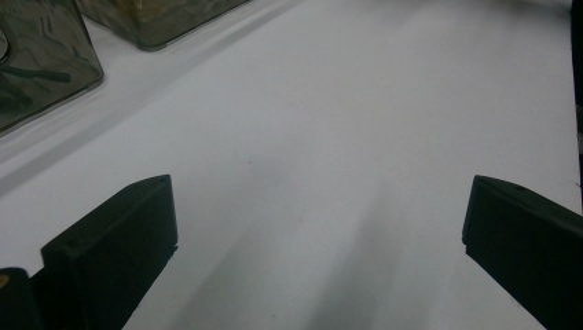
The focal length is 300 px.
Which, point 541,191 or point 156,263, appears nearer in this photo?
point 156,263

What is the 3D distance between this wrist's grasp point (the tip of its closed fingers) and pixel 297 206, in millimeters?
33

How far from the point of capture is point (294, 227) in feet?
0.45

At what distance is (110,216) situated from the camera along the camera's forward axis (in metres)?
0.06

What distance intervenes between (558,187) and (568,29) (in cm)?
25.2

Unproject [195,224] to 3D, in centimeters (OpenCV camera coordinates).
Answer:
(-4.2, 2.6, 13.1)

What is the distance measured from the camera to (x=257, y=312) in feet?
0.37

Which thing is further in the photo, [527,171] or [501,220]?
[527,171]

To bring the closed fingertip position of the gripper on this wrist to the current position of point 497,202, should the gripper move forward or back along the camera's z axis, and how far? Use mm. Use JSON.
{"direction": "back", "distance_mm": 39}

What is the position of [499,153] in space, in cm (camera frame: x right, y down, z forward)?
(13.1, -0.8, 18.6)

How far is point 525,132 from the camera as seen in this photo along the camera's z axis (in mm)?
202

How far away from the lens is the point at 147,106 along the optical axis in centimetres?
16.6

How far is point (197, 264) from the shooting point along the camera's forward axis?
121 millimetres

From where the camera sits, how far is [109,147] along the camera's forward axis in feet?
0.48

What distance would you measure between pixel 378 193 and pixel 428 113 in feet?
0.26

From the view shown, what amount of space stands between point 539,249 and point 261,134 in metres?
0.13

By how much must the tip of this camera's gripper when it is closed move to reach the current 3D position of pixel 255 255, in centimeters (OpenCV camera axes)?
(-2.5, 3.1, 1.3)

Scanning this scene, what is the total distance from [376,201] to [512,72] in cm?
19.5

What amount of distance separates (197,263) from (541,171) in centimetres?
20.5

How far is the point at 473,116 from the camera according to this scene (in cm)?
20.5

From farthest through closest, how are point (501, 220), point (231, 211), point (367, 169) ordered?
1. point (367, 169)
2. point (231, 211)
3. point (501, 220)

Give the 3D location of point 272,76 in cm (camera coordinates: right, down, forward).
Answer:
(-1.2, -5.9, 19.8)

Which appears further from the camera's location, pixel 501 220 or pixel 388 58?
pixel 388 58

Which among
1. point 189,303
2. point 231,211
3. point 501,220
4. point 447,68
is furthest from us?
point 447,68

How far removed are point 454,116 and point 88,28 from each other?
0.25 meters

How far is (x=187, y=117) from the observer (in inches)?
6.53

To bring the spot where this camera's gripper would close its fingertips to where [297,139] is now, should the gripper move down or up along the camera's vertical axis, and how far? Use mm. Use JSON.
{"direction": "up", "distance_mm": 22}
